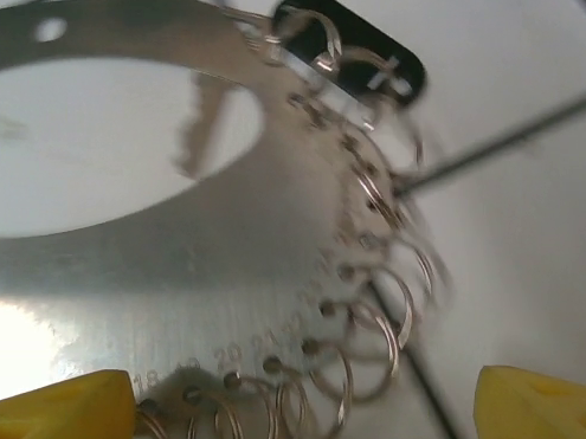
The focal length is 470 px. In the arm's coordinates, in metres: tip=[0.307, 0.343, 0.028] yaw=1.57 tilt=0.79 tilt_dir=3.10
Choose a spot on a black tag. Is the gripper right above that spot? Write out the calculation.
Black tag: pixel (356, 76)
Spot straight below the gripper: (302, 392)
Gap right in the picture ≈ 0.016 m
Gap up in the picture ≈ 0.083 m
Picture right, in the arm's axes = (cos(yaw), sin(yaw)) = (cos(1.57), sin(1.57)) = (0.001, 1.000)
Picture up, in the arm's axes = (-sin(yaw), cos(yaw)) = (-1.000, 0.001)
Move = gap right * picture right + gap up * picture up = 0.016 * (0.001, 1.000) + 0.083 * (-1.000, 0.001) = (-0.083, 0.016) m
New position = tip + move = (0.307, 0.343) + (-0.083, 0.016) = (0.224, 0.359) m
Distance to move = sqrt((-0.083)^2 + 0.016^2) = 0.085 m
Lined up (within 0.02 m)? 0.085 >= 0.02, so no
